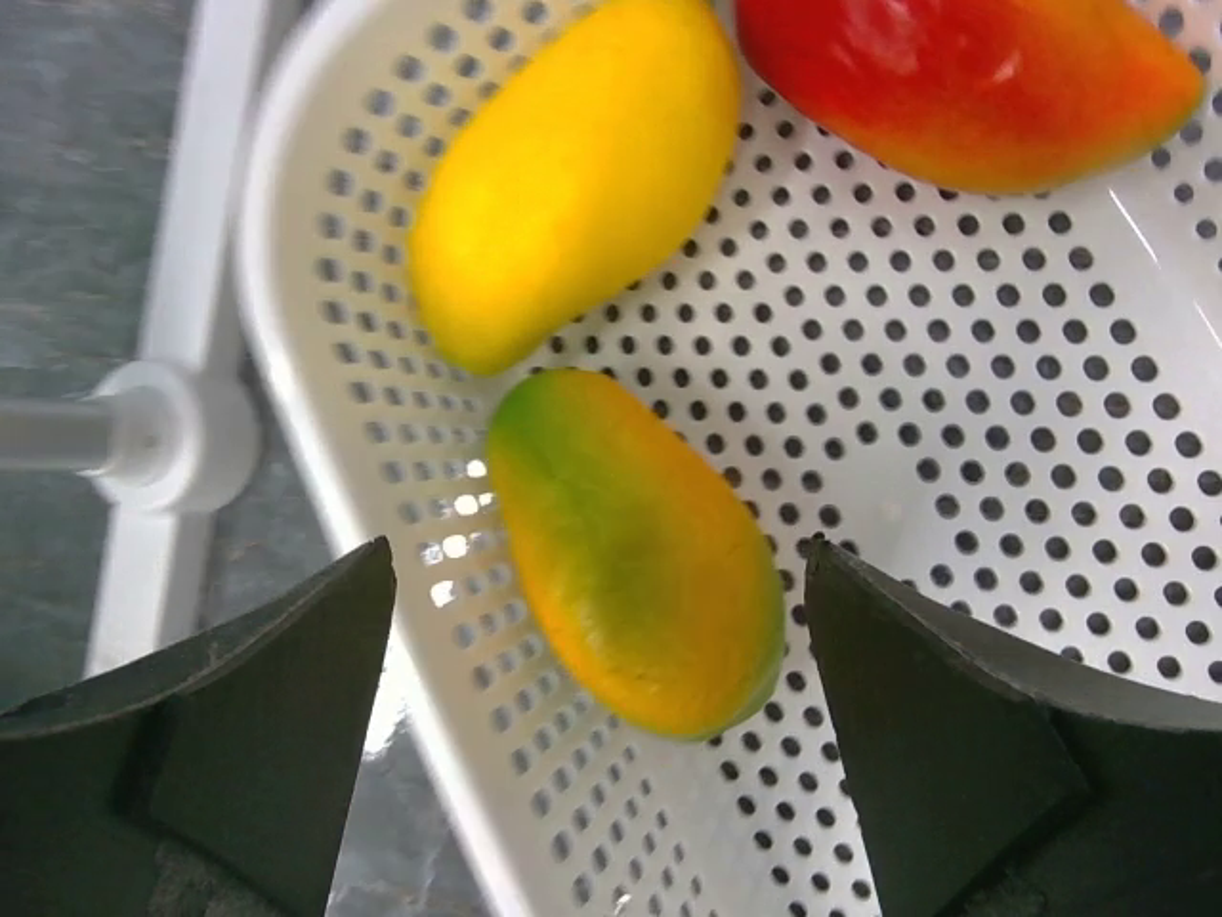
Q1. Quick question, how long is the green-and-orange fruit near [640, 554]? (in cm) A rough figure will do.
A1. 11 centimeters

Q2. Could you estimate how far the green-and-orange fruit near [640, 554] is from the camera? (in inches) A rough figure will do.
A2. 7 inches

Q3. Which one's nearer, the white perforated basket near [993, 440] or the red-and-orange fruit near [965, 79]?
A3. the red-and-orange fruit

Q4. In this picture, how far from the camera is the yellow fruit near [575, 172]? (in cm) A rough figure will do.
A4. 19 centimeters

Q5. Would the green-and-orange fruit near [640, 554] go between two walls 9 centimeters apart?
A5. yes

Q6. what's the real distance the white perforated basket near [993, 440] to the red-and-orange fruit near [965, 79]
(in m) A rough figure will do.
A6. 0.10 meters

